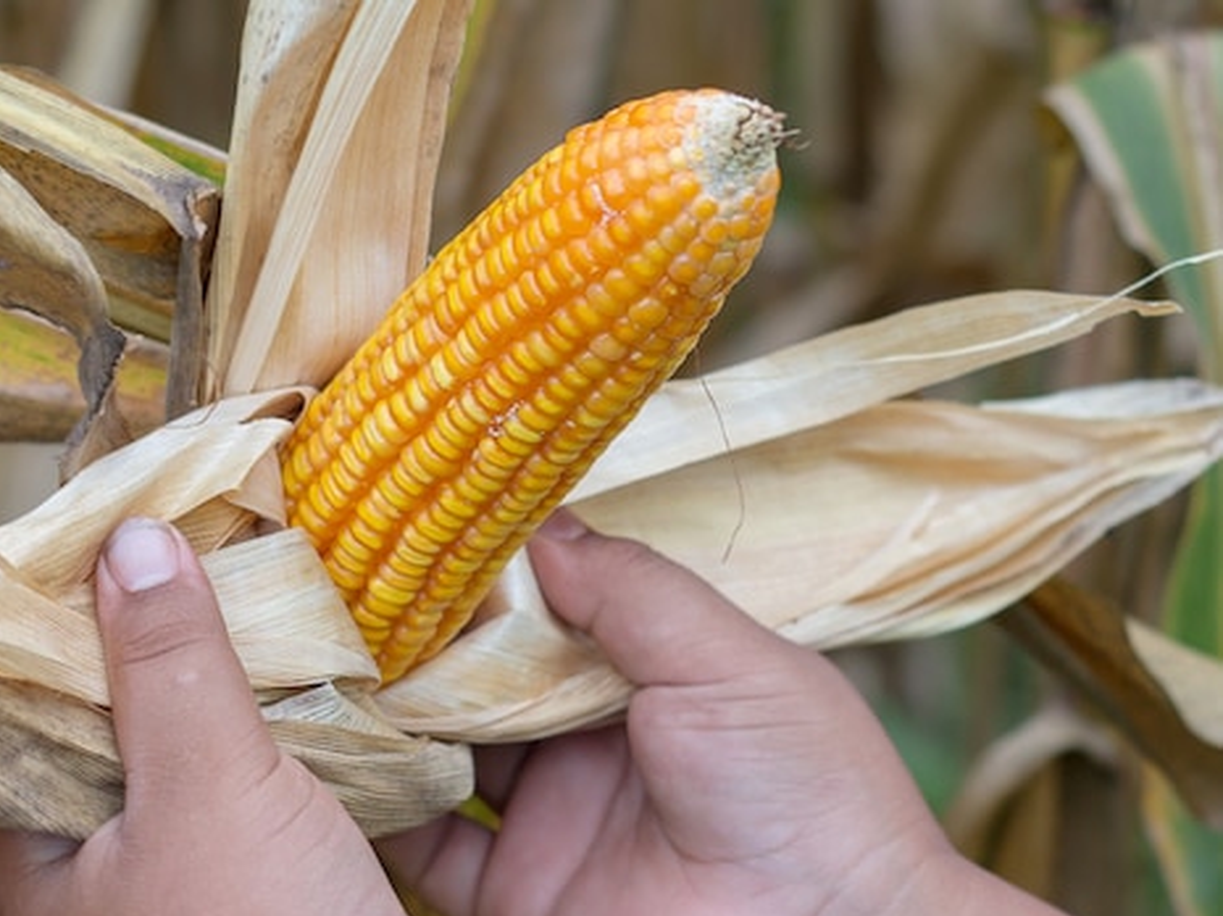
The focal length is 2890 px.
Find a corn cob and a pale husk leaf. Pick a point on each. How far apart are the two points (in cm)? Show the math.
Corn cob: at (524, 359), depth: about 57.0 cm
Pale husk leaf: at (845, 375), depth: about 67.2 cm
Gap across the image: about 7.9 cm
Depth gap = 67.2 - 57.0 = 10.2 cm
Total distance = sqrt(gap across the image^2 + depth gap^2) = sqrt(7.9^2 + 10.2^2) = 12.9 cm
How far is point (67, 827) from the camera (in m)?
0.591
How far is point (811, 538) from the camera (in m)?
0.693
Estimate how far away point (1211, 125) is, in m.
0.785
